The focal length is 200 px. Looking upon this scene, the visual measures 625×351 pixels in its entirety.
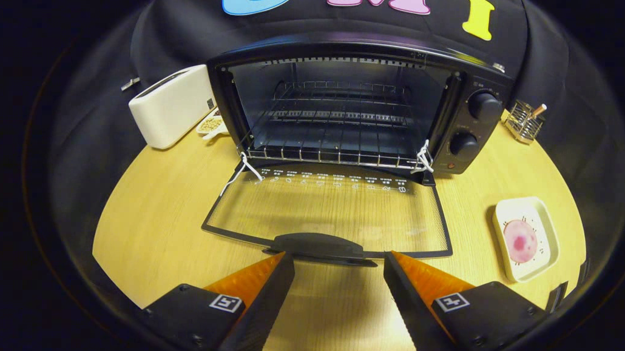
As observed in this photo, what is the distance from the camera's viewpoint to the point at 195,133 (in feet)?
1.377

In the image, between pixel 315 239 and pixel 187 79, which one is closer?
pixel 315 239

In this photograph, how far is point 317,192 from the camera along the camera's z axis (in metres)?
0.263

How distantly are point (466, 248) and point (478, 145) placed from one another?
151mm

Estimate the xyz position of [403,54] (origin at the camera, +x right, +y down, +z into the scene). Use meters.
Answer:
(0.076, -0.125, 0.133)

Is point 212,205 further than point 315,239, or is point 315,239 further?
point 212,205

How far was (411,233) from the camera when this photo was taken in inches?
8.05

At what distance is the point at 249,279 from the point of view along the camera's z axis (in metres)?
0.102

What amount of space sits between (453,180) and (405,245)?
150mm

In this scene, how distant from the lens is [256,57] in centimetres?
15.9

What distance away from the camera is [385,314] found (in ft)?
0.469

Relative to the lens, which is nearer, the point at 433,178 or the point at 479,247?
the point at 479,247

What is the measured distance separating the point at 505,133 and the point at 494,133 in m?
0.052

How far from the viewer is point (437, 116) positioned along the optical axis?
0.182m

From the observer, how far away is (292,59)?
158 millimetres

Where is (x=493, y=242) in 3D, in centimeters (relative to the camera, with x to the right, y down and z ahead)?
(23.5, 10.5, 16.5)

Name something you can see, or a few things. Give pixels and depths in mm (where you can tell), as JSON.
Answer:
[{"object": "wire holder", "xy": [524, 122]}, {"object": "wire rack", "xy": [333, 153]}, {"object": "black toaster oven", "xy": [363, 107]}, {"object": "small cream square plate", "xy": [545, 223]}, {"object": "small dish", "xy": [210, 125], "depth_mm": 405}, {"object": "white slot toaster", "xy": [172, 104]}]

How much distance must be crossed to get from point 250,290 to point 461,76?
25.9 cm
